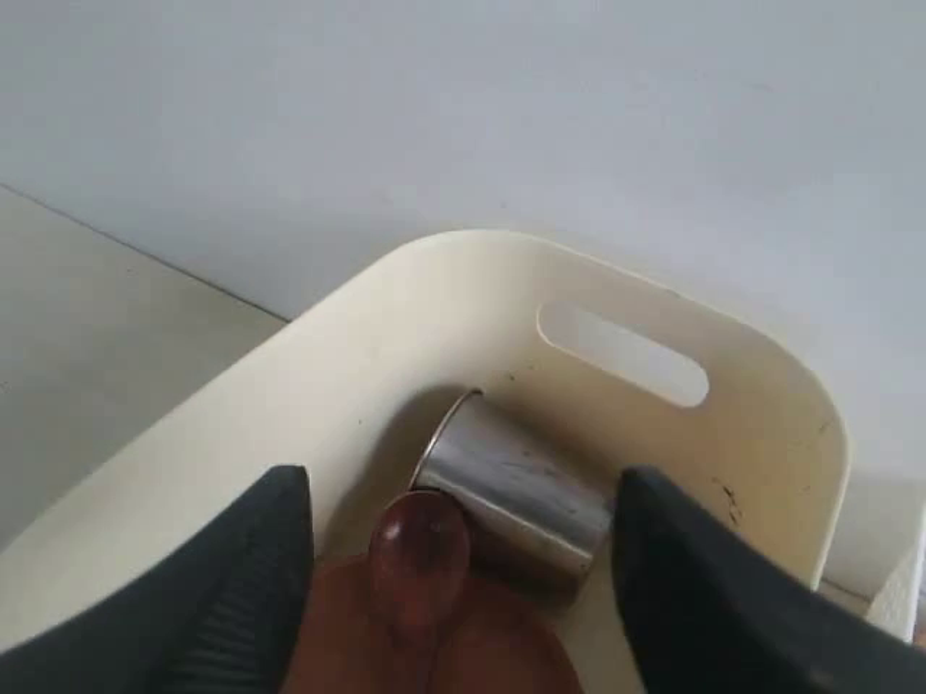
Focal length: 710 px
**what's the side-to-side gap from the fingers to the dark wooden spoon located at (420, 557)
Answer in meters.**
Left 0.016m

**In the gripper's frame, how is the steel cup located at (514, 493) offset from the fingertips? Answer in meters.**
Right 0.023m, down 0.100m, forward 0.153m

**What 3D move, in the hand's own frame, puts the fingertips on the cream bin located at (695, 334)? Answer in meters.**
Right 0.089m, down 0.027m, forward 0.149m

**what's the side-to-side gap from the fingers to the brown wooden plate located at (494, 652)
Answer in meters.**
Right 0.013m

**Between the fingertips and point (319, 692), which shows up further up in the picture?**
The fingertips

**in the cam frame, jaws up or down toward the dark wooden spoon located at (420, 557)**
Down

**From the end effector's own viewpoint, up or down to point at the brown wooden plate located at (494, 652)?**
Down

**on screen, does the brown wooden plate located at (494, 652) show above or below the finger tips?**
Below

